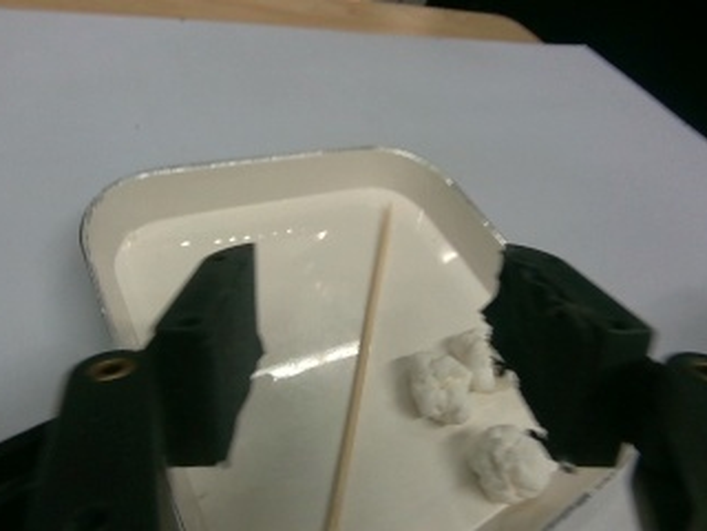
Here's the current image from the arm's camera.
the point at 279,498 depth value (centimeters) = 12.6
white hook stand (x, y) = Not in view.
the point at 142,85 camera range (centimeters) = 22.1
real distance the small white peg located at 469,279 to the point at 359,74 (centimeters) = Not in view.
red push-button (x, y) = Not visible.
